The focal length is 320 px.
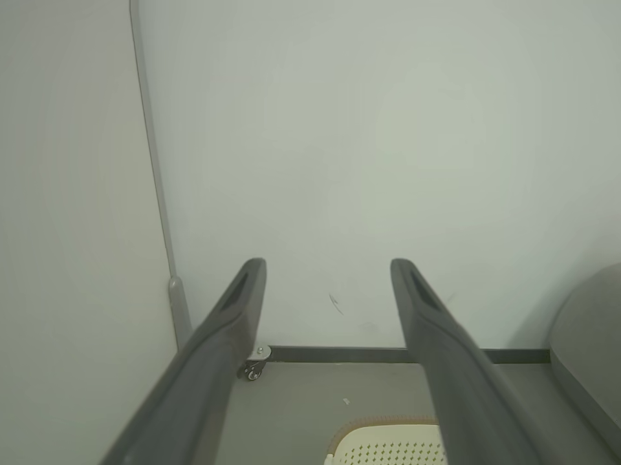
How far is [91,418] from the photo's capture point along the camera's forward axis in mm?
432

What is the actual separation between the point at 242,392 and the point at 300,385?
121mm

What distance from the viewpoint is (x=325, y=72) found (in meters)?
0.51

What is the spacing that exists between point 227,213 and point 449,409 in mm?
581

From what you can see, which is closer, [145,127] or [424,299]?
[424,299]

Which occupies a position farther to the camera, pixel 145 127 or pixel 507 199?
pixel 507 199

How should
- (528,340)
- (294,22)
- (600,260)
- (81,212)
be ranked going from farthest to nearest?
(528,340) > (600,260) > (294,22) > (81,212)

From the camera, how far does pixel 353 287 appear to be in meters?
0.68

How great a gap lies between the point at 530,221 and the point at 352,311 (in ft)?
1.35

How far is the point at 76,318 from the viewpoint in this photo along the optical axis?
402 millimetres

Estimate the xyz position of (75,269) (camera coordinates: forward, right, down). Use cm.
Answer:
(39.7, -28.2, 4.5)

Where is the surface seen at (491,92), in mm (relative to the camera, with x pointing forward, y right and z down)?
(511, 311, -241)

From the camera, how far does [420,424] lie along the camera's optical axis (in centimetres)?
46.6

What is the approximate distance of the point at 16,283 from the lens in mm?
319

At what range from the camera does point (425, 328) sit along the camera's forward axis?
0.273ft

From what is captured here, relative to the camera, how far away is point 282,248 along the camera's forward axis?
2.114 feet

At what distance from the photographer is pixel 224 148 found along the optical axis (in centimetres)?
56.8

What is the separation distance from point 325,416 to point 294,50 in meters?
0.67

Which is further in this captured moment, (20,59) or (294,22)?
(294,22)

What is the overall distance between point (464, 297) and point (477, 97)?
16.41 inches

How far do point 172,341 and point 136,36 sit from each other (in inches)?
21.51

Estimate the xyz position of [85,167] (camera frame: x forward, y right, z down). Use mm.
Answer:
(400, -275, -80)

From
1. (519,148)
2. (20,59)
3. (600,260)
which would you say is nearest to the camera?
(20,59)
